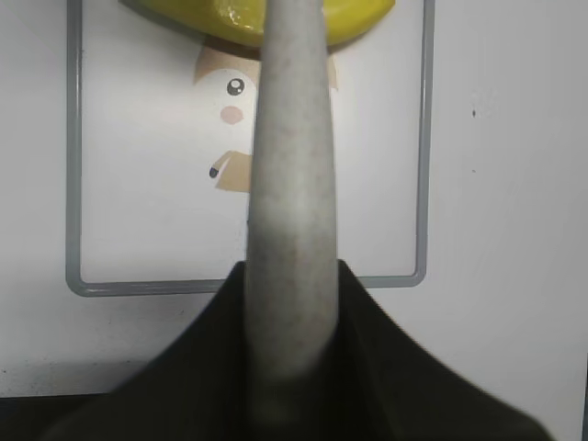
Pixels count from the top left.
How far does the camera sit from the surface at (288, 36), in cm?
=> 9.6 cm.
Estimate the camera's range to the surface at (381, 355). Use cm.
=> 7.7 cm.
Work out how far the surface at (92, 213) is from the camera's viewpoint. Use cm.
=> 26.2 cm.
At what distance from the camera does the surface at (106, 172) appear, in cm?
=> 26.2 cm.
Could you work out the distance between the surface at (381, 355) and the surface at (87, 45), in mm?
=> 253 mm.
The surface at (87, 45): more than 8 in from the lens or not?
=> Yep.
